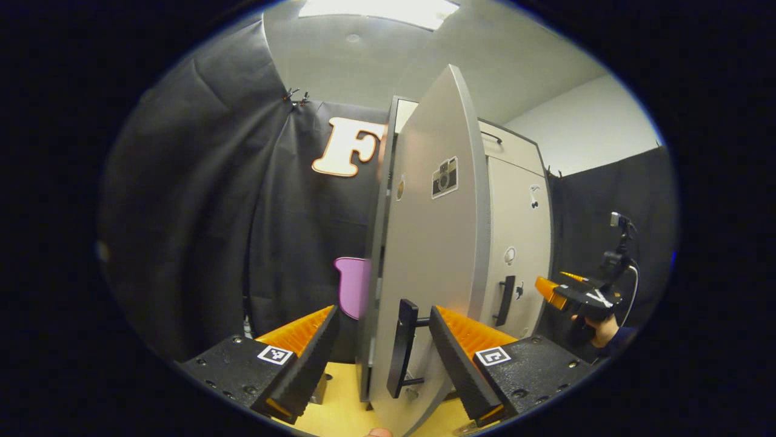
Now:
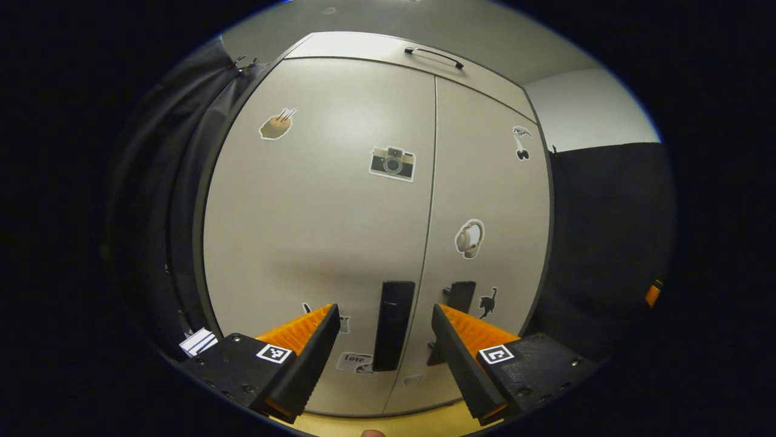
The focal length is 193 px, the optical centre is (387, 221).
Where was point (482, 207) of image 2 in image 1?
[514, 239]
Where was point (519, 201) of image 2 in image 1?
[532, 233]
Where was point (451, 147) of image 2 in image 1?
[499, 209]
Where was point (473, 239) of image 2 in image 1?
[510, 256]
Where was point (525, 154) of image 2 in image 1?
[536, 204]
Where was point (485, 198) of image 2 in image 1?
[515, 234]
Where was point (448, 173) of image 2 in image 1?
[499, 223]
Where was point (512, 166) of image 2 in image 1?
[528, 214]
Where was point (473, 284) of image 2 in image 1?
[513, 277]
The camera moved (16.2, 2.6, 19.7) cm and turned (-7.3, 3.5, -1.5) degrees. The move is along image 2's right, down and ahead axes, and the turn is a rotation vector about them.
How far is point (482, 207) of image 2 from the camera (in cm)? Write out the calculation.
Match in image 1: (514, 239)
Lens distortion: too large to triangulate
Depth by eye ≈ 22.2 cm
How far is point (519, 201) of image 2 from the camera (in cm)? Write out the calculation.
Match in image 1: (532, 233)
Lens distortion: too large to triangulate
Depth by eye ≈ 23.9 cm
